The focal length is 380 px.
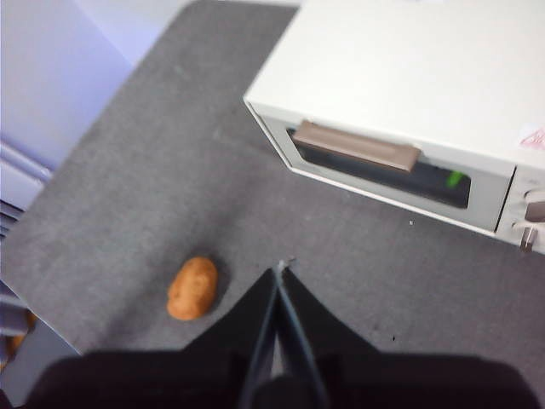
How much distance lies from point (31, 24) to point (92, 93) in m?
0.29

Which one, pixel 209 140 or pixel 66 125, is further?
pixel 66 125

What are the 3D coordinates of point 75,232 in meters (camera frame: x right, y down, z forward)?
(-0.382, 0.054, 0.723)

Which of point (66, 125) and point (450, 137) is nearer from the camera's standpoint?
point (450, 137)

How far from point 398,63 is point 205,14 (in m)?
0.62

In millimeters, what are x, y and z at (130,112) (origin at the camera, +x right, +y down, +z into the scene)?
(-312, -190, 811)

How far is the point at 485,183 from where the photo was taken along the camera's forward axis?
35.9 centimetres

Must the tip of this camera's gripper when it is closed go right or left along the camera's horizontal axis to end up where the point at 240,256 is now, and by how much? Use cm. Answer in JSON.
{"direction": "left", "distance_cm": 5.9}

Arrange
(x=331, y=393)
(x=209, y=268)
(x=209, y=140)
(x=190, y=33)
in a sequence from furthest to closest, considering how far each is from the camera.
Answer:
(x=190, y=33), (x=209, y=140), (x=209, y=268), (x=331, y=393)

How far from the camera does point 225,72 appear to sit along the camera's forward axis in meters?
0.76

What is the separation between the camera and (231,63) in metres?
0.77

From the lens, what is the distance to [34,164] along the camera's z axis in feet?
4.40

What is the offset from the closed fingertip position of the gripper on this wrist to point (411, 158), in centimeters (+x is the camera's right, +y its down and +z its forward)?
(12.2, -6.7, 22.0)

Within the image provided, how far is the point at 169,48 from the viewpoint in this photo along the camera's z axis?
0.86 m

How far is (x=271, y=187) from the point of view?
0.62 m

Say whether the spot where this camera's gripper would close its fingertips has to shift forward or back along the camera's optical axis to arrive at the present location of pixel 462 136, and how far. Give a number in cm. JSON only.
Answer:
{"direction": "forward", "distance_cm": 19.8}

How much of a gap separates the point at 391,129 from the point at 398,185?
117 mm

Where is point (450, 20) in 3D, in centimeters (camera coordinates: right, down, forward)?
(17.4, -18.5, 39.1)

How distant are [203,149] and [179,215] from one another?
130 millimetres

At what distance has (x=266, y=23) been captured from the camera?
2.556 ft

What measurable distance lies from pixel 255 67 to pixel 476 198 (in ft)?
1.62

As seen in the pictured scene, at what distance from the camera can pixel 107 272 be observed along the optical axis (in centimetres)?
65.9

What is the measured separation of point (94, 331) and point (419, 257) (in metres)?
0.51

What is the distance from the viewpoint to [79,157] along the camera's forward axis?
0.81m

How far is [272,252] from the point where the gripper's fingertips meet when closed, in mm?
440

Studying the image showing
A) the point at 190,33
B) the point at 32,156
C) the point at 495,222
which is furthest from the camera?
the point at 32,156

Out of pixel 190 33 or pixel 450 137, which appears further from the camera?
pixel 190 33
